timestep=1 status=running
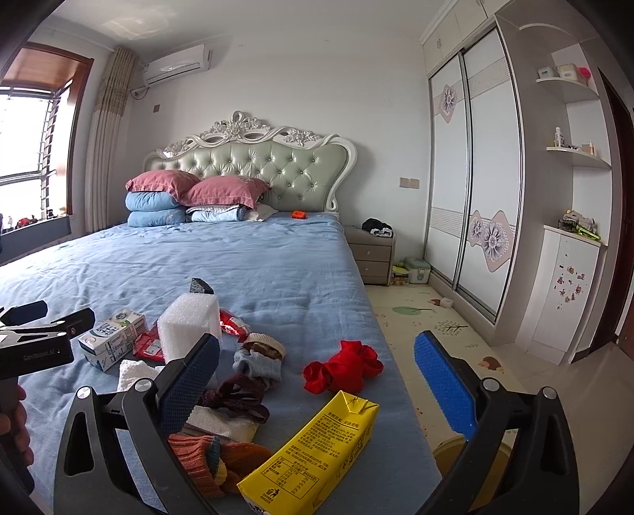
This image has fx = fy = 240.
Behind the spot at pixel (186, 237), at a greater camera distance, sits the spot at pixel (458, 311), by 1.5 feet.
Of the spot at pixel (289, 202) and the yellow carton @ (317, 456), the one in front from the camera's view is the yellow carton @ (317, 456).
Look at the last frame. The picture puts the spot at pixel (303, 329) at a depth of 1.3 feet.
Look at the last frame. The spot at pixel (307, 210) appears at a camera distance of 6.7 feet.
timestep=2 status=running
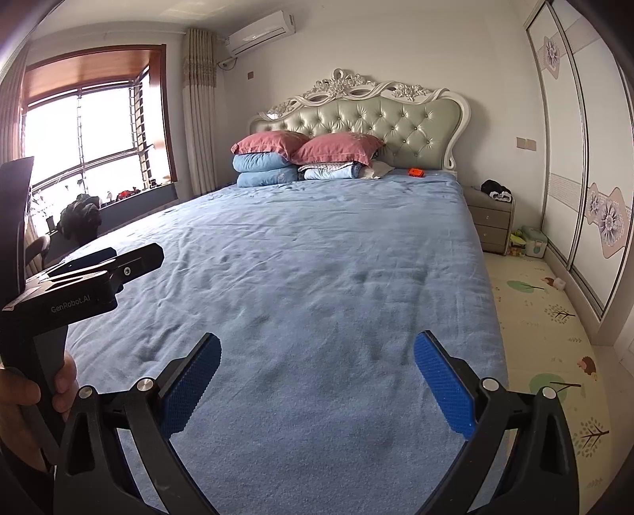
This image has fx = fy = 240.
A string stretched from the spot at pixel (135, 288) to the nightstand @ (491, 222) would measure 6.5 feet.
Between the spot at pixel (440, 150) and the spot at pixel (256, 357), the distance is 6.4 feet.
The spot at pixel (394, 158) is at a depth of 5.8 feet.
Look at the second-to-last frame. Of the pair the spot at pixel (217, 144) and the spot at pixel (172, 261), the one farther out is the spot at pixel (217, 144).
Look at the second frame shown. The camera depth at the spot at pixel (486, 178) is 5.1 feet.
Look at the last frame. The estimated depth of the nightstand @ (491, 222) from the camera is 4.6 feet.
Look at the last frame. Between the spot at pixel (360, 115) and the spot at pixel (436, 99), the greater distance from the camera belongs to the spot at pixel (360, 115).
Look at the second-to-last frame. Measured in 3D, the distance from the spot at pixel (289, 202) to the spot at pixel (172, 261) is 4.8 feet.
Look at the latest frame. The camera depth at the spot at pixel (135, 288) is 1.5 feet.
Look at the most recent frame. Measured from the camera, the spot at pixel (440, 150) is 5.1 feet away.
